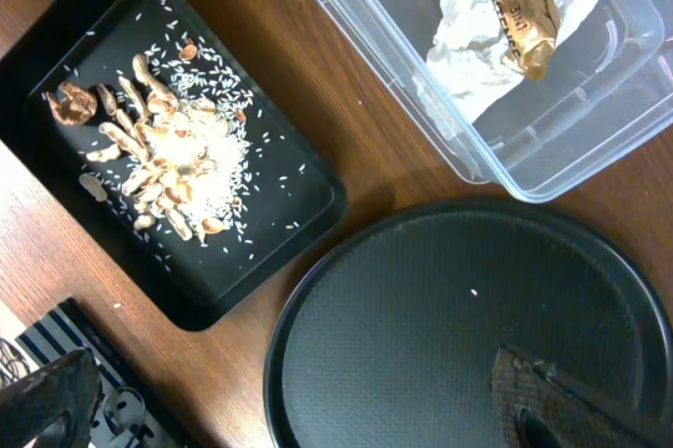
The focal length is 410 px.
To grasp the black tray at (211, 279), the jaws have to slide left.
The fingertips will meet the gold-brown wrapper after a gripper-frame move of 17.1 cm right, 7.9 cm up and 24.9 cm forward.
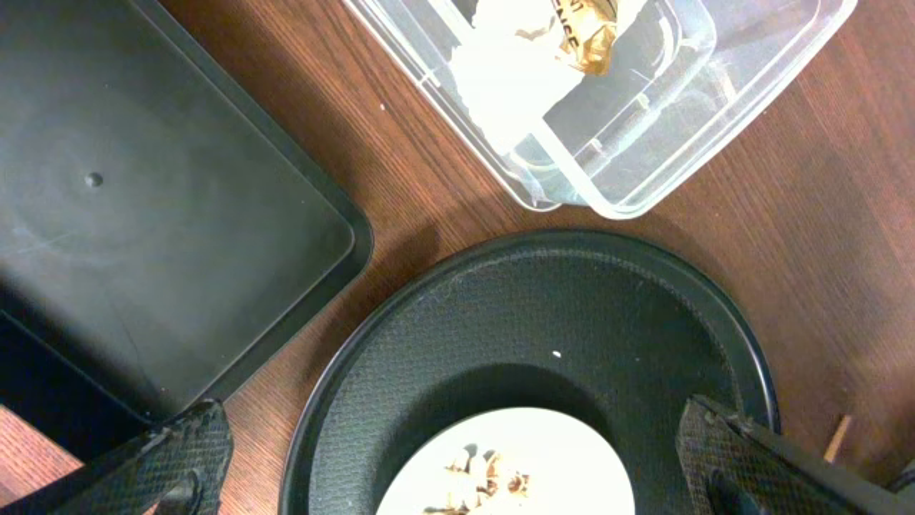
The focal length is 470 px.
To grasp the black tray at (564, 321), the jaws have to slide right.
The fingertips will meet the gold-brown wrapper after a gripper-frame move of 7.7 cm right, 6.0 cm up and 22.6 cm forward.
